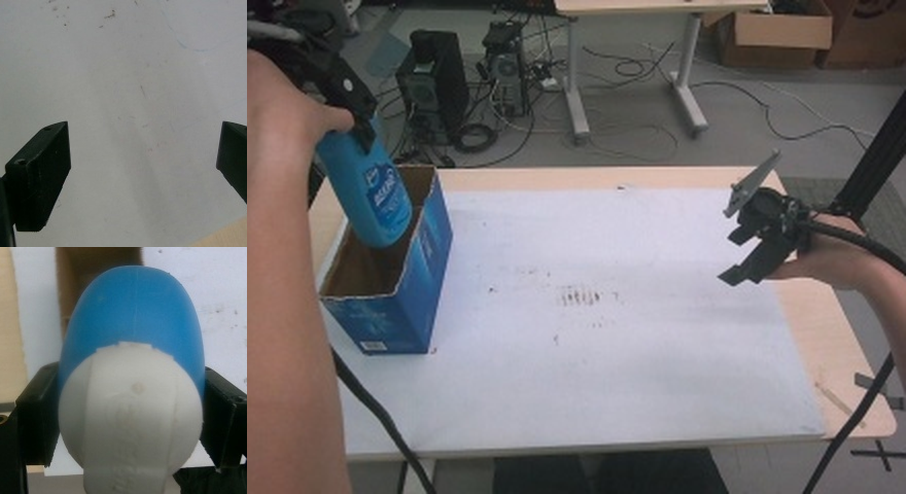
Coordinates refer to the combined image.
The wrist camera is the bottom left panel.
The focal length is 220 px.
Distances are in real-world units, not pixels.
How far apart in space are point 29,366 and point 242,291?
0.42m

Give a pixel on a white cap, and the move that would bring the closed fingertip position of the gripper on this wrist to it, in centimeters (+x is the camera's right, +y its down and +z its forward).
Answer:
[131,421], offset (0.3, 0.5, -5.6)

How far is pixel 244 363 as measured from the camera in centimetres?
42.9

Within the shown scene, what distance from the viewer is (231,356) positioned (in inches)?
16.82

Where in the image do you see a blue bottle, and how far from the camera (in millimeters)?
[131,328], 73 millimeters

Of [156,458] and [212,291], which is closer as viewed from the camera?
[156,458]

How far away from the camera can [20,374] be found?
44.5cm

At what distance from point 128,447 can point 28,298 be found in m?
0.43

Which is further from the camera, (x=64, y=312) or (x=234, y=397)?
(x=64, y=312)

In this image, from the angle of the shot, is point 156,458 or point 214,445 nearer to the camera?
point 156,458

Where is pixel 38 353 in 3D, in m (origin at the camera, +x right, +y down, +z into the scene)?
(-0.167, -0.033, 0.425)

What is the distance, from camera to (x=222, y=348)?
42.5 cm

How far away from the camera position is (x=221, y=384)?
8.7 cm

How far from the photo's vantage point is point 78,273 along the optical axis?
1.183ft

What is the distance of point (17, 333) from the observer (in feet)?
1.43

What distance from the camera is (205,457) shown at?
0.45m

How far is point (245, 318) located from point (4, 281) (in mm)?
461

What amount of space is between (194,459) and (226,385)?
41.2 centimetres

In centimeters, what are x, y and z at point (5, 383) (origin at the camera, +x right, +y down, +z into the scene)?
(-24.8, 2.7, 44.8)
